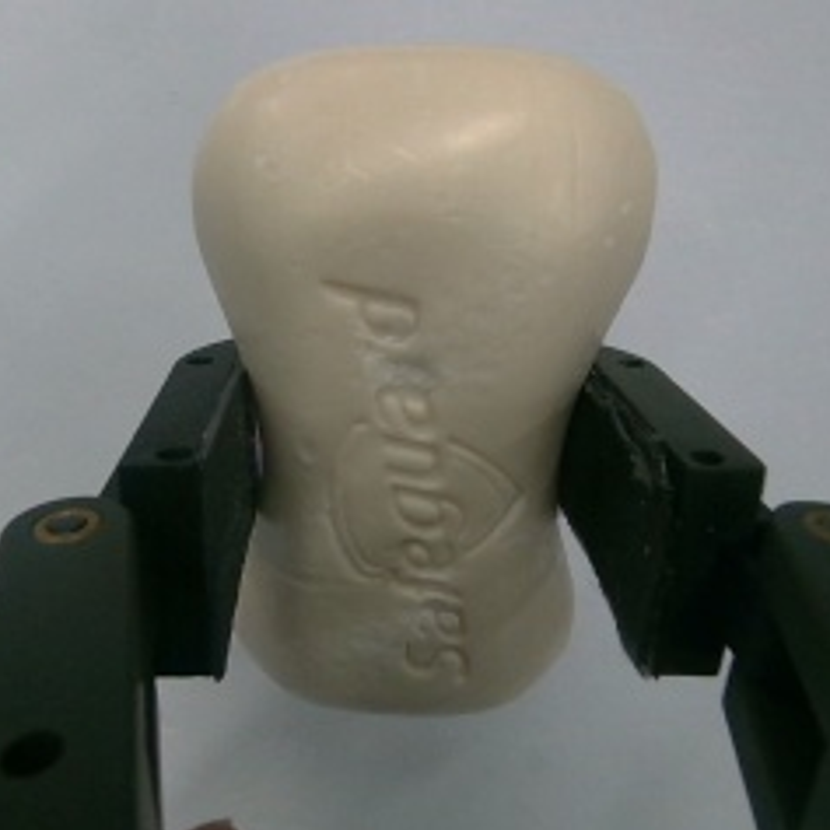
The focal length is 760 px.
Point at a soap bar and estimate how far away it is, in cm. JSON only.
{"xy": [425, 176], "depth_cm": 7.8}
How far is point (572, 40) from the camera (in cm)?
18.7
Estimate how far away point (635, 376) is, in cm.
9.6
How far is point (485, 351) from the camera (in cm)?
8.6
